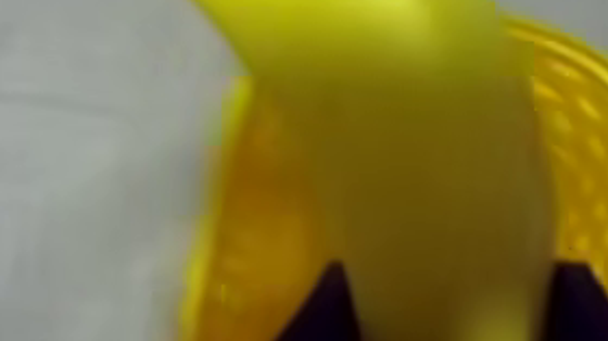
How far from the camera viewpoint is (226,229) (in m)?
0.317

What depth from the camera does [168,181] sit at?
0.424 metres

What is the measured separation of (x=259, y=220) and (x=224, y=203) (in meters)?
0.015

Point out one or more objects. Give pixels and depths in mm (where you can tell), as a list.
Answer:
- yellow basket (604, 163): 361 mm
- yellow banana (363, 55)

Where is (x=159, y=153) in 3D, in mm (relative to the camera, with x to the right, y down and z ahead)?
(-74, -8, 427)

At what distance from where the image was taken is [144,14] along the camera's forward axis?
443 millimetres

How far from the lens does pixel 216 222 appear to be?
12.30 inches

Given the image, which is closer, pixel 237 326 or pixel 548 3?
pixel 237 326

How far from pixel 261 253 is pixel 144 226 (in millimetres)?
121

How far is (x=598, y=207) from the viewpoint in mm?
366

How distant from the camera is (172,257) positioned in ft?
1.365

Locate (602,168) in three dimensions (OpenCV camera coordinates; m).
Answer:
(0.134, -0.001, 0.364)

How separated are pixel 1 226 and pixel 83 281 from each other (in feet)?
0.176

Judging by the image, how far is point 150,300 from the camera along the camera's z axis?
0.411 m

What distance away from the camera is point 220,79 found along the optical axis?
1.428 ft

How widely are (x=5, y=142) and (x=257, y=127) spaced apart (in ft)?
0.565
